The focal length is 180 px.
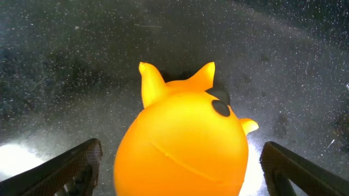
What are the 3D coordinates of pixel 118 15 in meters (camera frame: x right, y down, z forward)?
(-0.057, -0.091, 0.194)

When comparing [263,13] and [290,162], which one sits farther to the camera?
[263,13]

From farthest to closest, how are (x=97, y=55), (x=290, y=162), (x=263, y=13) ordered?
(x=97, y=55) → (x=263, y=13) → (x=290, y=162)

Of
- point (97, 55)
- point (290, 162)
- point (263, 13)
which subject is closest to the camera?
point (290, 162)

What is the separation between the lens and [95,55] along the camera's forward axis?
0.656 feet

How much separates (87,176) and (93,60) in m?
0.147

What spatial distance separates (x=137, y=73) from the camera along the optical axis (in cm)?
19.7

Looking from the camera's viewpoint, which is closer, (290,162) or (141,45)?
(290,162)

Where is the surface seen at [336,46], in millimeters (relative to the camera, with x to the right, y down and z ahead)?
(163, -52, 173)

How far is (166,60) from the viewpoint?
7.57 inches

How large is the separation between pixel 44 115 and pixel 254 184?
10.09 inches

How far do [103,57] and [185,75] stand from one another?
9.5cm

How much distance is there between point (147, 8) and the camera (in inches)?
7.47

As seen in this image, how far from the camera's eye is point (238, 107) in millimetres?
188

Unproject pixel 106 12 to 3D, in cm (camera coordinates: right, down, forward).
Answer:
(-7.2, -9.5, 19.5)

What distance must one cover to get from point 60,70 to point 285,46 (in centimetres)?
24.8

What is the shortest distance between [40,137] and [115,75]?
12.4cm

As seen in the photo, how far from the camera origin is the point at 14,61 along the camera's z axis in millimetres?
210

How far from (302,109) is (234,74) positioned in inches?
3.09

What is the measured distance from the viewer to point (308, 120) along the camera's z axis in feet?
0.597

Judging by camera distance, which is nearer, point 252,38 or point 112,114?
point 252,38

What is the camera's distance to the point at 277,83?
18.2 centimetres

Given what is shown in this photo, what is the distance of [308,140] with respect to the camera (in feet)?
0.603
